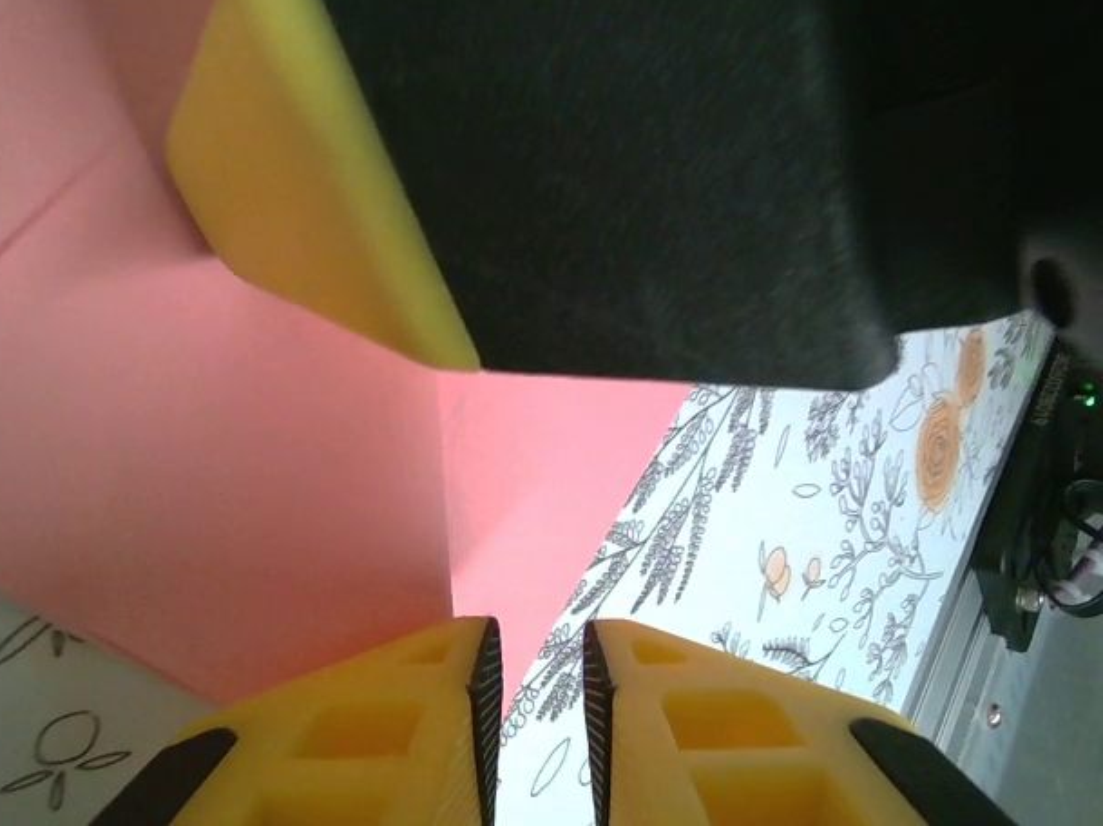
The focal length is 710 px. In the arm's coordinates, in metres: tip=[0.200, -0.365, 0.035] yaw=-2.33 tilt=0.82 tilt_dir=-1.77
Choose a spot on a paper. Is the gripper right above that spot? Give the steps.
Paper: pixel (214, 448)
Spot straight below the gripper: (455, 611)
Offset right in the image: about -0.035 m
Offset up in the image: about 0.029 m
Image right, in the arm's axes = (cos(yaw), sin(yaw)) = (cos(-2.33), sin(-2.33)) = (-0.688, -0.725)
Image up, in the arm's axes = (-sin(yaw), cos(yaw)) = (0.725, -0.688)
Move = offset right * image right + offset up * image up = -0.035 * (-0.688, -0.725) + 0.029 * (0.725, -0.688) = (0.045, 0.005) m
Goal = tip + move = (0.200, -0.365) + (0.045, 0.005) = (0.245, -0.360) m
Distance to move = sqrt(0.045^2 + 0.005^2) = 0.045 m
Lined up (within 0.02 m)? 0.045 >= 0.02, so no
